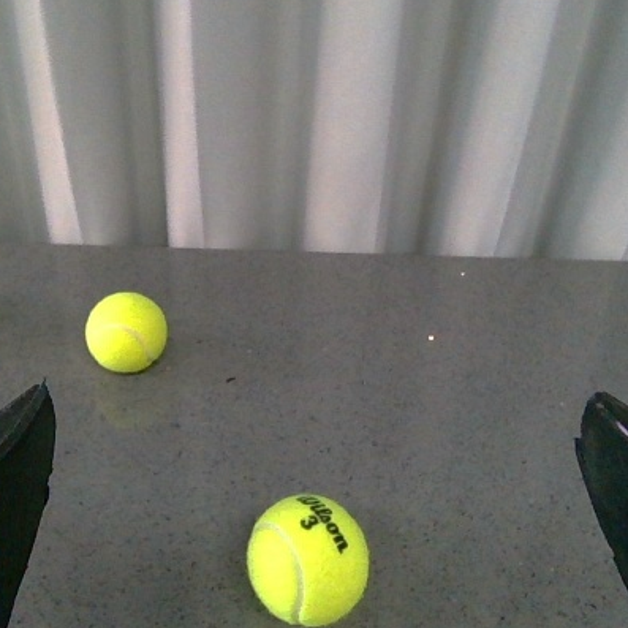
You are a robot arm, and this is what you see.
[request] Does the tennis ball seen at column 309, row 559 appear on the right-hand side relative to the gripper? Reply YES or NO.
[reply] YES
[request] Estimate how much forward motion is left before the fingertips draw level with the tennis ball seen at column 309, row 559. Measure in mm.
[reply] Estimated 128 millimetres.
